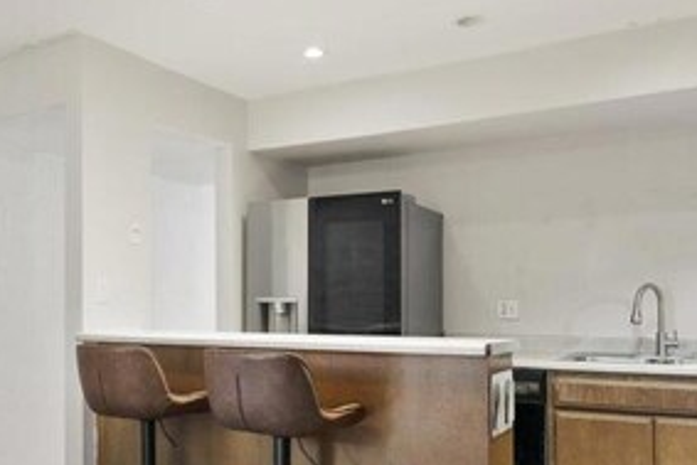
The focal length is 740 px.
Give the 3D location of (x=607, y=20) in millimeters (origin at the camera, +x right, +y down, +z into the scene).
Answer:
(1102, -920, 3798)

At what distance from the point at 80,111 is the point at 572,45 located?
239 centimetres

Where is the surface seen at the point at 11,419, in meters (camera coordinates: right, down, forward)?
(-2.04, 1.13, 4.11)

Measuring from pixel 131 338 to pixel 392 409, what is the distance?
1.20 metres

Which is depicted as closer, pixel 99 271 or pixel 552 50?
pixel 99 271

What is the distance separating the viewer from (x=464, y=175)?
4942 millimetres

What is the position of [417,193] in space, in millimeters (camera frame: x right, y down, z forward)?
(404, -232, 5039)

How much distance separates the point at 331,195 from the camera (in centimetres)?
485

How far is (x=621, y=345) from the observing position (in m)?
4.48

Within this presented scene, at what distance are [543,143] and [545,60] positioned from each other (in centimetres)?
81

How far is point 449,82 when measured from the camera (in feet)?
13.9

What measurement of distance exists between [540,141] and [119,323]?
2717 millimetres

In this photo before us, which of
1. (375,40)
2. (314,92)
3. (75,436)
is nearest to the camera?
(75,436)

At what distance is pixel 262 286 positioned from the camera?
4.57 m

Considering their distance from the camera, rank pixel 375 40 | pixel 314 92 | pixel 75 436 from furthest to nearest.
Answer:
pixel 314 92 → pixel 375 40 → pixel 75 436

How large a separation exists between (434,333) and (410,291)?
0.51 m

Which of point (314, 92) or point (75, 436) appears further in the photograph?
point (314, 92)

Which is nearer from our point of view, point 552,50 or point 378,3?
point 378,3

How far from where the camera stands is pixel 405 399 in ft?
8.60

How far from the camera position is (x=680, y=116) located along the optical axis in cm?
437

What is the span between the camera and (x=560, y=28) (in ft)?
12.7

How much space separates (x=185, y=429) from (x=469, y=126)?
2.32 m

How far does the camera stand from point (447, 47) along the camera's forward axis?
400 cm
